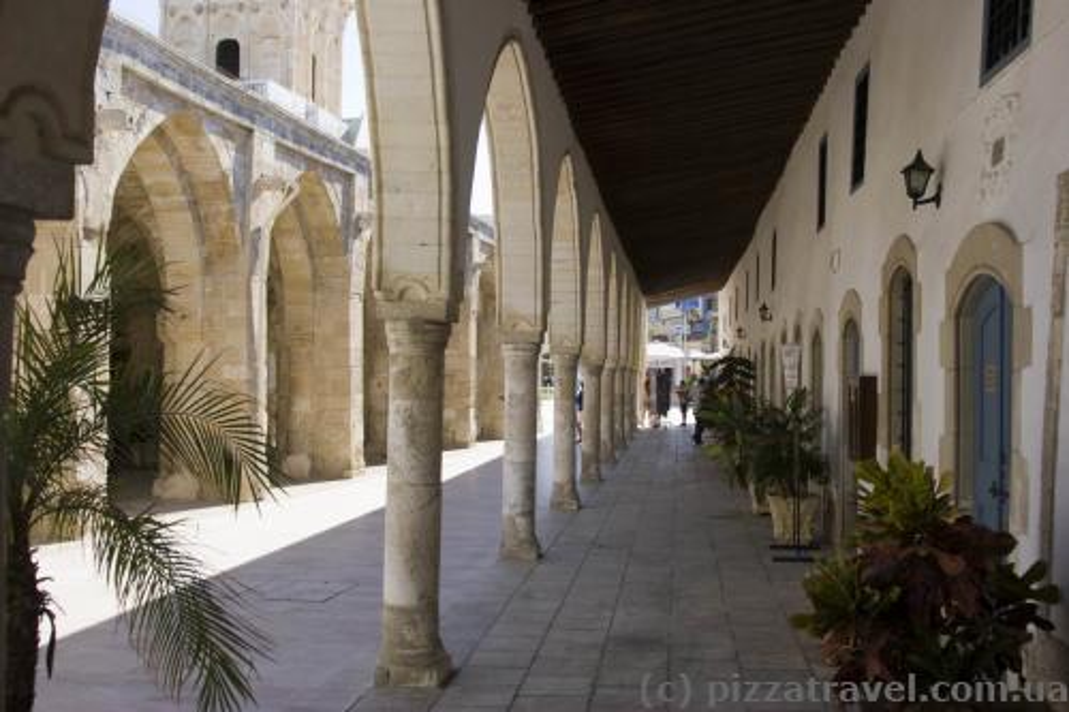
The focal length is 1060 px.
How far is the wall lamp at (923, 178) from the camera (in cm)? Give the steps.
Opposite edges: (915, 154), (939, 207)
Physical size ≈ 37.5 cm
Apparent size = √((939 - 915)² + (207 - 154)²) = 58 px
Distance = focal length · physical size / apparent size = 1060 · 37.5 / 58 = 685.3 cm
